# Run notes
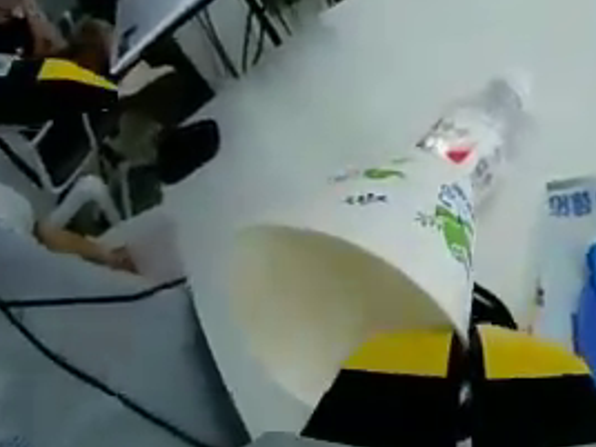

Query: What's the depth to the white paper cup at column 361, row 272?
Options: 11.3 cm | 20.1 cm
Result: 11.3 cm
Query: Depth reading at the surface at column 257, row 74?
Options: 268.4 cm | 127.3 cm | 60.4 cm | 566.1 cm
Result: 60.4 cm
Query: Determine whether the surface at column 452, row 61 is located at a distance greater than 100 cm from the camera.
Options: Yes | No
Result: No
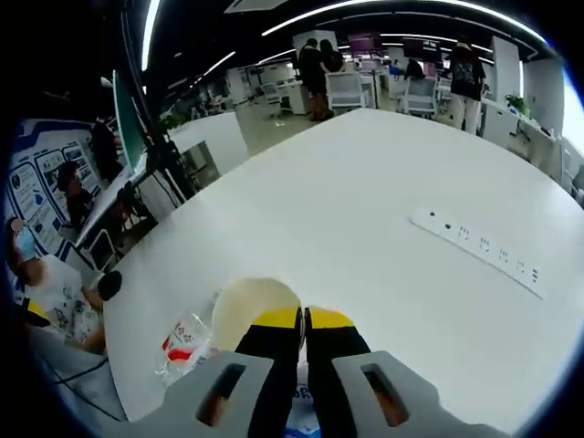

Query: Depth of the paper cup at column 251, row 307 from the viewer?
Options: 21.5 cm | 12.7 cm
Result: 12.7 cm
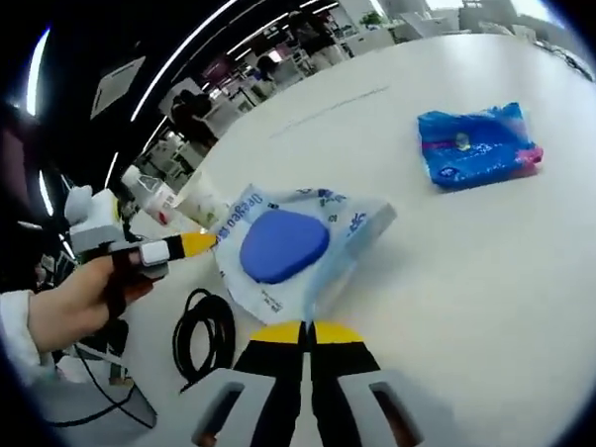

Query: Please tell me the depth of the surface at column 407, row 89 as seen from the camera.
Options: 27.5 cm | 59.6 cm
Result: 27.5 cm
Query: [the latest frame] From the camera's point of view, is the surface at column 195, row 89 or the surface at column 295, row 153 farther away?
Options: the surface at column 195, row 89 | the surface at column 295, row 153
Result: the surface at column 195, row 89
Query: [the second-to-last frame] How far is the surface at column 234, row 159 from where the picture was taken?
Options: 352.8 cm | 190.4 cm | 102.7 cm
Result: 190.4 cm
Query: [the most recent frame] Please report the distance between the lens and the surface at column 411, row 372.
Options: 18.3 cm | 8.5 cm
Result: 8.5 cm
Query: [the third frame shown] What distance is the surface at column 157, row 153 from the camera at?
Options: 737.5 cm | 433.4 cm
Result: 433.4 cm
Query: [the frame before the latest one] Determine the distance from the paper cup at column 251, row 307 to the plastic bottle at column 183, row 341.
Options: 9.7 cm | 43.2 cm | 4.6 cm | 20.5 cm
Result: 9.7 cm
